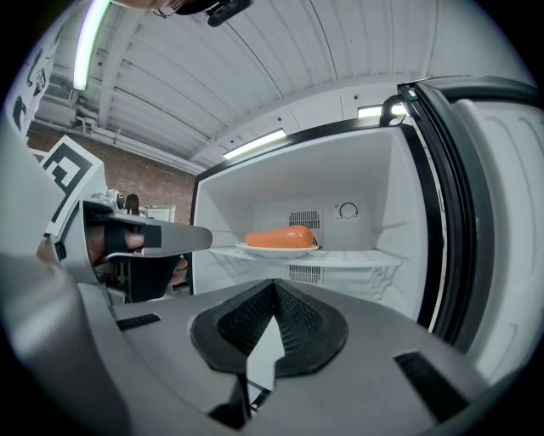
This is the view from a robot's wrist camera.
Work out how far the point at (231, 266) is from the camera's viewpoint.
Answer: roughly 33.2 centimeters
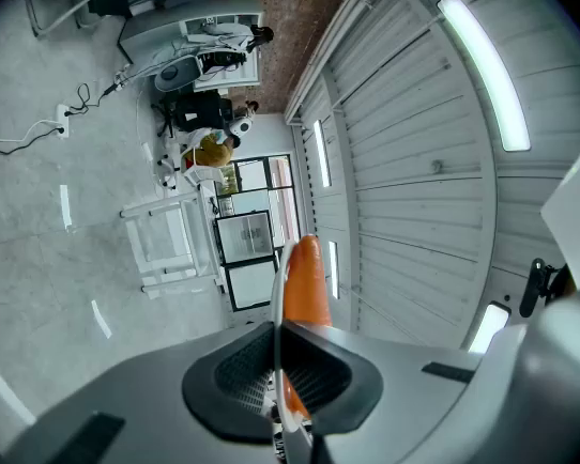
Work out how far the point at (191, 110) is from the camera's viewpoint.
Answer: roughly 165.6 centimeters
